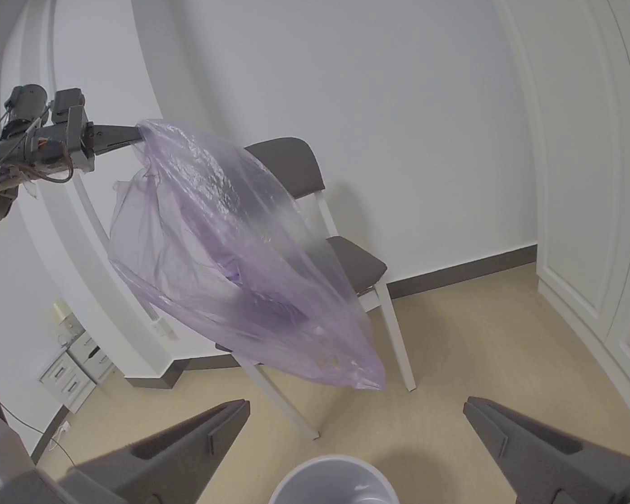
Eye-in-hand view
From where the picture was taken, the spot at (422, 343) is about 29 in away.
The vector from the spot at (422, 343) to the spot at (464, 244) has a length of 19 in.
Seen from the camera, the spot at (273, 377) lies at a depth of 35 in.
